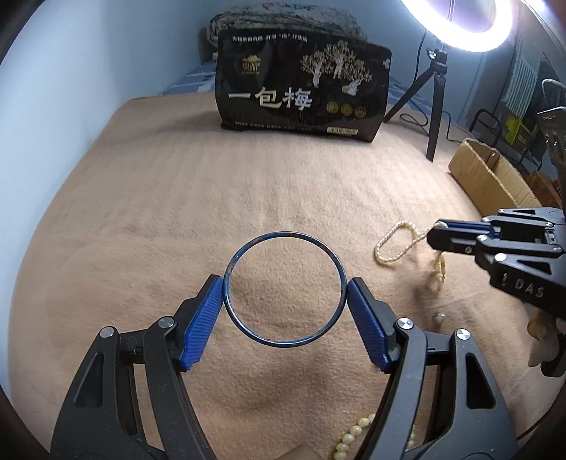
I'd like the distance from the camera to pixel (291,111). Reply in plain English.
Pixel (291,111) sits 26.6 centimetres from the camera.
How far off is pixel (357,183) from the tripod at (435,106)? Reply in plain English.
The vector from the tripod at (435,106) to pixel (357,183) has a length of 23.5 centimetres.
